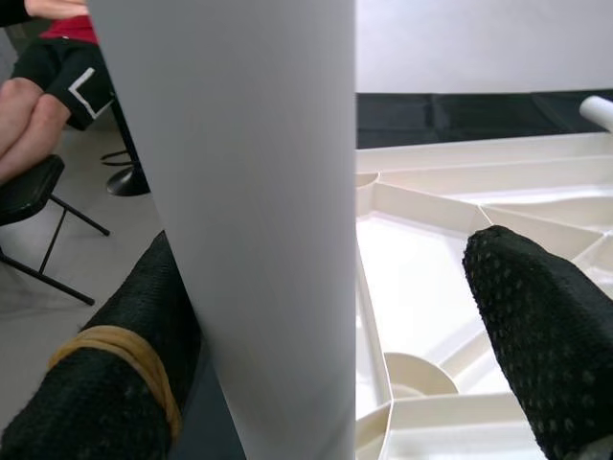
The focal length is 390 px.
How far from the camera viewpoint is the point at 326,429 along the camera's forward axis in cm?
8.6

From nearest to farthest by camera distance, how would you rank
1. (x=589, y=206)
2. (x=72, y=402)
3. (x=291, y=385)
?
(x=72, y=402), (x=291, y=385), (x=589, y=206)

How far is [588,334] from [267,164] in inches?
2.31

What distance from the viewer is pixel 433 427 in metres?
0.196

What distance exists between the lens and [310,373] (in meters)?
0.073

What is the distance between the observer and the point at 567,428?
63mm

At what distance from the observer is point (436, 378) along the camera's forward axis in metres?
0.222

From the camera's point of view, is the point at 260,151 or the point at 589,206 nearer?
the point at 260,151

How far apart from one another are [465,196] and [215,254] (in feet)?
1.204

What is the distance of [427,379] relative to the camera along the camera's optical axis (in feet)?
0.733

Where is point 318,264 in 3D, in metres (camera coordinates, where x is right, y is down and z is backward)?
(0.002, 0.007, -0.062)

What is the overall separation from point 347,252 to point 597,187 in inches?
16.48

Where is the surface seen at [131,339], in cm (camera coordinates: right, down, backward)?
(-2.6, 1.8, -5.8)

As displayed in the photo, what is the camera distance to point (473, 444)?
18.9 centimetres

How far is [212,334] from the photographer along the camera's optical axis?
0.231 feet

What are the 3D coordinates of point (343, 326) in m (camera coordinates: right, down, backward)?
(0.007, 0.020, -0.072)

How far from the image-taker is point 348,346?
77 mm

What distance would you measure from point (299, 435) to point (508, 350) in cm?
4.7

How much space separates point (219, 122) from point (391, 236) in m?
0.308

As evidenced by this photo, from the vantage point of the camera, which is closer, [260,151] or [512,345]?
[260,151]

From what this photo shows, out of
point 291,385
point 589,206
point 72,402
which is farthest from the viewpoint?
point 589,206

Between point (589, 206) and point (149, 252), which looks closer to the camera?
point (149, 252)

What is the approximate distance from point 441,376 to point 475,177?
23.0 cm
